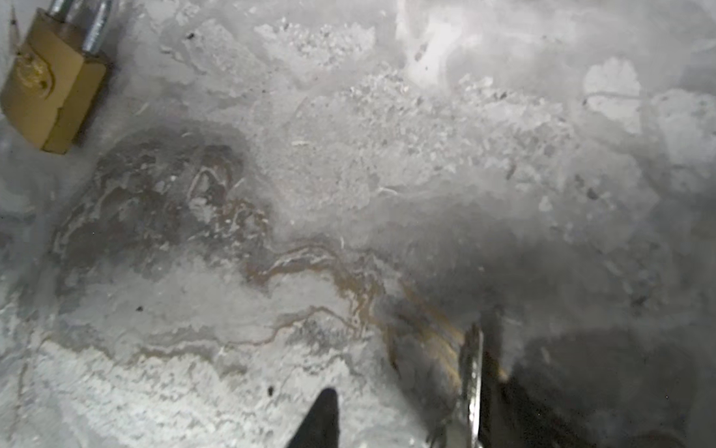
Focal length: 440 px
viewer distance to the spot at pixel <45, 126> (centimetres) ... 18.5
the spot at pixel <523, 331> to the spot at pixel <45, 126> dist (centimetres) ... 18.9
camera depth of the spot at pixel <673, 192> (centimetres) ... 8.2
the spot at pixel <218, 2> camera range (centimetres) ... 15.7
lens-to-spot at pixel <168, 151> distance (centimetres) ... 16.7
the spot at pixel <523, 331> depth value (centimetres) ... 9.9
the spot at pixel <81, 339> camera distance (centimetres) ... 18.6
Distance (the spot at pixel <81, 339>, the spot at pixel <700, 325>) (centimetres) ... 20.0
